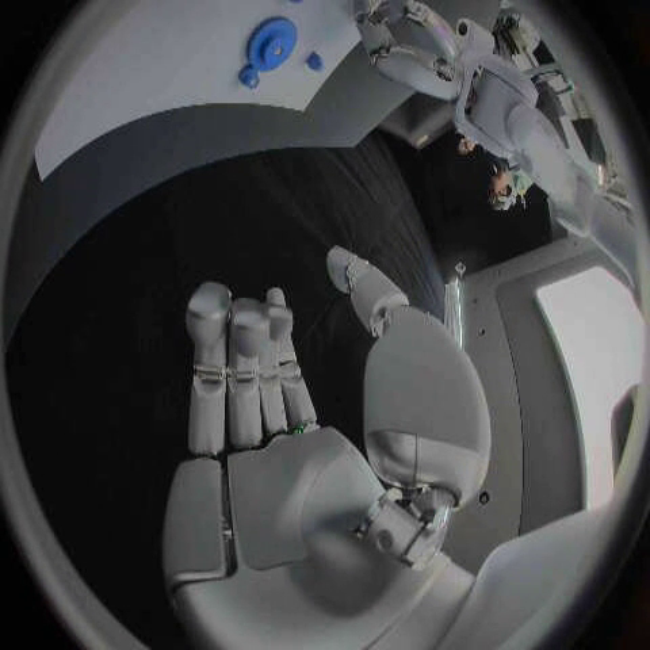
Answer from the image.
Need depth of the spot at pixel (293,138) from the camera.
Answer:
34 cm
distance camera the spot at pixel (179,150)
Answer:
16 cm
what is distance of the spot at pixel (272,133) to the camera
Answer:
28 cm
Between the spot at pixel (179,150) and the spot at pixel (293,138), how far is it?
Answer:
27 cm
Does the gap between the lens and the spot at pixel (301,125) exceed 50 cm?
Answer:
No
